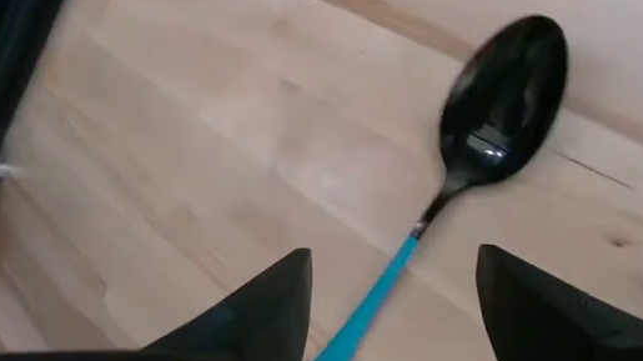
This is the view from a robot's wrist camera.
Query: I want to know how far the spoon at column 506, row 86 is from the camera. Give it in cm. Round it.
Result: 13cm
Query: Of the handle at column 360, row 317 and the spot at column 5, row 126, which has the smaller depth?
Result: the handle at column 360, row 317
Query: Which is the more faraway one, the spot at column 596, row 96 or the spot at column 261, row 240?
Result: the spot at column 261, row 240
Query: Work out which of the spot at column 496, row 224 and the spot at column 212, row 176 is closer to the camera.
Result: the spot at column 496, row 224
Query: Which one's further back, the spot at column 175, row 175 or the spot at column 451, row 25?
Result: the spot at column 175, row 175
